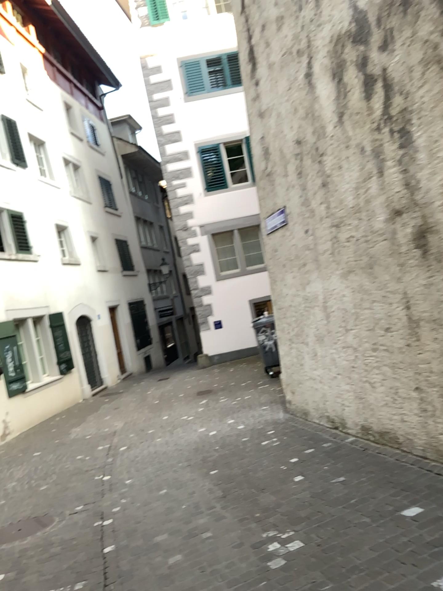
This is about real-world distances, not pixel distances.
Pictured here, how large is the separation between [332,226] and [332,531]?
2.67 m

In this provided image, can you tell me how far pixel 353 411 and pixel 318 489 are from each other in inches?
48.5

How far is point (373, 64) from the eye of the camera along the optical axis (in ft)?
11.9

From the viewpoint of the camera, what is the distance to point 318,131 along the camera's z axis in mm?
4688

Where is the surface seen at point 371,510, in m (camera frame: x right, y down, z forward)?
(0.98, 1.43, 3.20)

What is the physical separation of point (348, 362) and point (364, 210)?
1.57 meters

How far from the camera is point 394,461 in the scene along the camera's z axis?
3.96 meters

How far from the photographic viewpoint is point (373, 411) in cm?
447

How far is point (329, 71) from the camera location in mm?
4328

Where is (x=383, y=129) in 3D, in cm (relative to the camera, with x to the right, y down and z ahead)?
(119, -117, 362)

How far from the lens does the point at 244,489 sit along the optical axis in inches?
169

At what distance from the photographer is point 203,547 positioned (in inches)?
134

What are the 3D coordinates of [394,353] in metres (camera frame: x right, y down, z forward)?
(1.40, 0.52, 3.98)

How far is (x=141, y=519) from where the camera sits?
4.26 metres

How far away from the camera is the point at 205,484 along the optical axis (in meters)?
4.72

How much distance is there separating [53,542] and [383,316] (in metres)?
3.39

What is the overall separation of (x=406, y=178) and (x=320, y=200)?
1.45 metres
